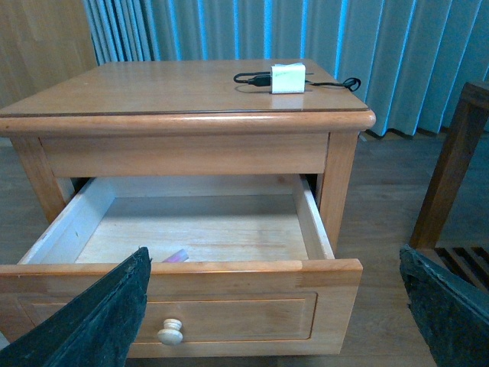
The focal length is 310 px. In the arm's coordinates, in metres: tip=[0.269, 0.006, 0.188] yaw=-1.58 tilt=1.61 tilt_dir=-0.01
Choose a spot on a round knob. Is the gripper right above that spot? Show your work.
Round knob: pixel (169, 332)
Spot straight below the gripper: below the image
Gap right in the image ≈ -0.088 m
Gap up in the image ≈ 0.115 m
Image right, in the arm's axes = (cos(yaw), sin(yaw)) = (cos(-1.58), sin(-1.58)) = (-0.009, -1.000)
Image up, in the arm's axes = (-sin(yaw), cos(yaw)) = (1.000, -0.009)
Move = gap right · image right + gap up · image up = -0.088 · (-0.009, -1.000) + 0.115 · (1.000, -0.009) = (0.116, 0.087) m
Target = tip + move = (0.269, 0.006) + (0.116, 0.087) = (0.385, 0.093) m
Distance to move = √(0.116² + 0.087²) = 0.145 m
Lined up (within 0.02 m)? 0.145 ≥ 0.02, so no
